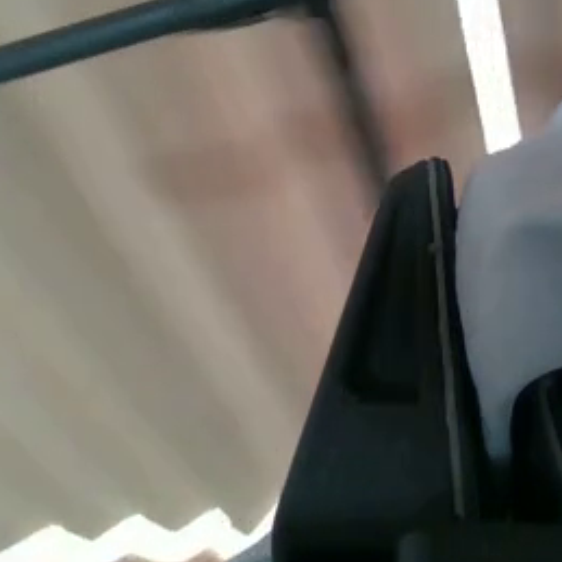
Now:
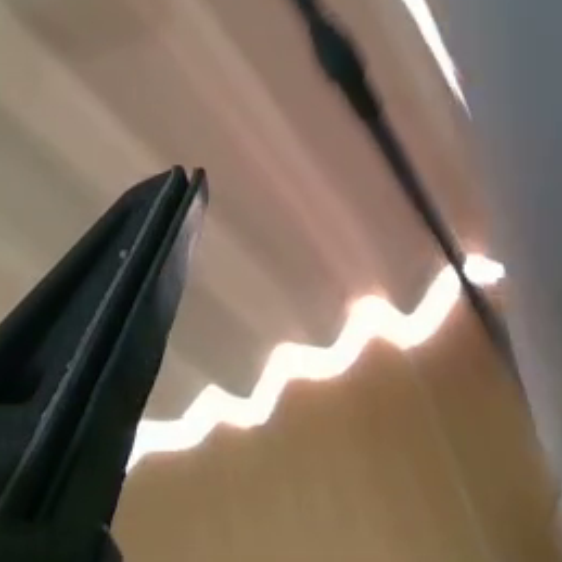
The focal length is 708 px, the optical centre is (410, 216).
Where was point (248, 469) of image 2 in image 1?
out of view
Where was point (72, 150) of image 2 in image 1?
[154, 292]
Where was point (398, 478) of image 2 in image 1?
out of view
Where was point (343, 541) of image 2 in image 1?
out of view
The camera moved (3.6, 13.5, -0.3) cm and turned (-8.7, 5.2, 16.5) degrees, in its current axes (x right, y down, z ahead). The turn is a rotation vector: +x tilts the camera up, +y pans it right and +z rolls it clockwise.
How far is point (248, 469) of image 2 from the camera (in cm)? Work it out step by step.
In image 1: out of view, so can't triangulate
Estimated depth: about 123.0 cm
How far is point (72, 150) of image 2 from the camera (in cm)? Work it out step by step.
In image 1: (154, 292)
Lens distortion: small
Without the rotation = (154, 292) rotated by (8.7, -5.2, -16.5) degrees = (101, 267)
Disparity in y = 267 - 150 = 117 px
Pixels from centre = 267 - 216 = 51 px
Depth = (focal length * move down - pixels from centre * move ahead) / disparity = (708 * 13.5 - 51 * (-0.3)) / 117 = (9558 - (-15.3)) / 117 = 9573.3 / 117 = 81.8 cm
